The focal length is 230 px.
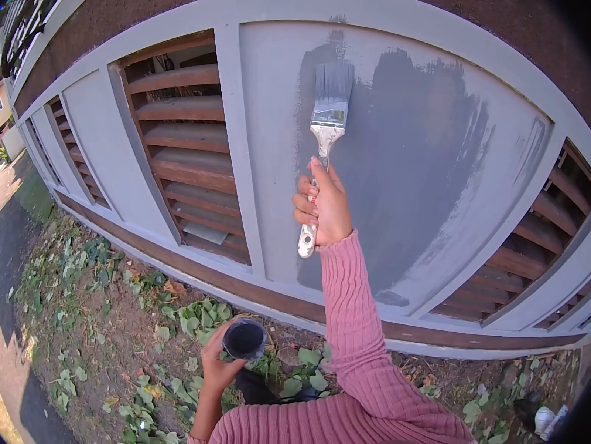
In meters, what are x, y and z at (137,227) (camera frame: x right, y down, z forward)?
(-0.807, 0.025, 0.959)

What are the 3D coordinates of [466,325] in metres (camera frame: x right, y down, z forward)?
(0.776, 0.450, 0.718)

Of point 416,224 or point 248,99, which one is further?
point 416,224

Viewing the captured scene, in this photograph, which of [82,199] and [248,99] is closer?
[248,99]

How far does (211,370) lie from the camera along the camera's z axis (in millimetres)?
289

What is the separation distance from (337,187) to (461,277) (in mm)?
518

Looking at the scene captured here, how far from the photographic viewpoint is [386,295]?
686 mm

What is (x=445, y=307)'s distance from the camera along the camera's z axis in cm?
68.4

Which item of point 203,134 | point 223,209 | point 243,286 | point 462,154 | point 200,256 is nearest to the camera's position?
point 462,154

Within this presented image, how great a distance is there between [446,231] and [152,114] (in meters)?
0.775

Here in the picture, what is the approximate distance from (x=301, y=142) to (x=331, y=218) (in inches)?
7.90

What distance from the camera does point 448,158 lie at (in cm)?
31.8

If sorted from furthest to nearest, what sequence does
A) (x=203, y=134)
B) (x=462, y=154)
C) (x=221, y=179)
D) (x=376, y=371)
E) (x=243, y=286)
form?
(x=243, y=286) > (x=221, y=179) > (x=203, y=134) > (x=462, y=154) > (x=376, y=371)

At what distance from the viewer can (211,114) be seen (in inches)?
17.67

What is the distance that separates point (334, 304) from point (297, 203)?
0.478ft

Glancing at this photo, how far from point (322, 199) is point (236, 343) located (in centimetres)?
32.6

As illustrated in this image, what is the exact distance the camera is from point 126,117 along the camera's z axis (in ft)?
1.533

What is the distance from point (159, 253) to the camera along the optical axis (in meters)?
1.196

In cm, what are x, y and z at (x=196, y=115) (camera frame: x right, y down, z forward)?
(-22.7, -24.9, 45.1)

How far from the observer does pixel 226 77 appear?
32.5 centimetres

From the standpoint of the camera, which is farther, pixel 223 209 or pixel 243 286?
pixel 243 286

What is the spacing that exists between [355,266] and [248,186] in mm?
321

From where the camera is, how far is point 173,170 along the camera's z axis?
0.617 metres
